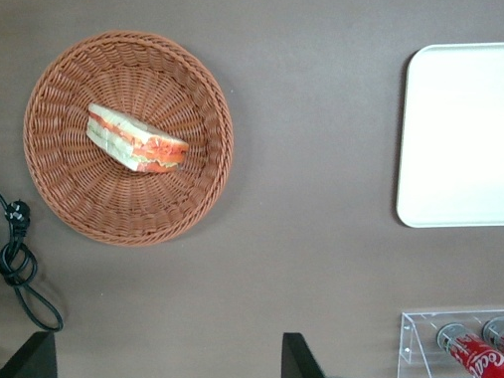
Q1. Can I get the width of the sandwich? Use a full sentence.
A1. For the sandwich, the width is 60 millimetres.

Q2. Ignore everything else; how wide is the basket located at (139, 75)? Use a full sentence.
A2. The basket located at (139, 75) has a width of 289 millimetres.

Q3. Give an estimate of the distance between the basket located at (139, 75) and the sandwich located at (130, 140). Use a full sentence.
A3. Between the basket located at (139, 75) and the sandwich located at (130, 140), the distance is 128 millimetres.

